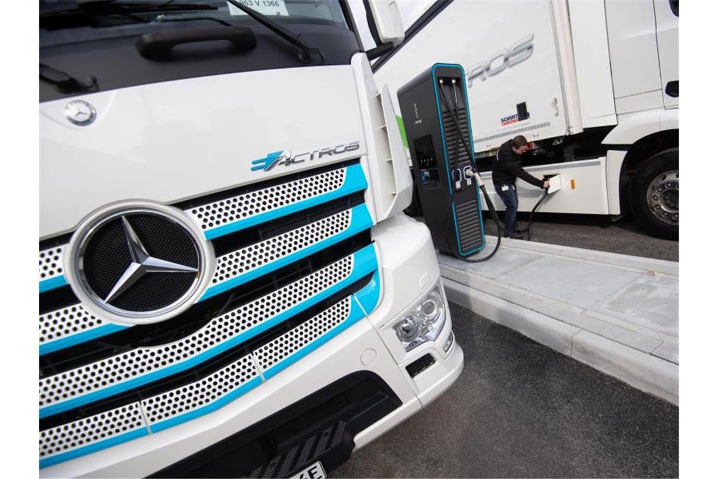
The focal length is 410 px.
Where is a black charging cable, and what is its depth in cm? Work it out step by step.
Location: (478, 182)
Edges: (441, 80), (481, 261)
Span in the image = sqrt((481 - 441)**2 + (261 - 80)**2) = 185 px
True span ~ 199.9 cm
Depth = focal length * true span / span in the image = 410 * 199.9 / 185 = 443.0 cm
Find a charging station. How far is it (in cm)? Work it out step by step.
Location: (443, 156)
Edges: (430, 67), (460, 256)
Span in the image = sqrt((460 - 430)**2 + (256 - 67)**2) = 191 px
True span ~ 210.1 cm
Depth = focal length * true span / span in the image = 410 * 210.1 / 191 = 451.0 cm
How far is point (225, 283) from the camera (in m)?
1.705
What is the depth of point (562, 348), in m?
2.771
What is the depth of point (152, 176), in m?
1.586
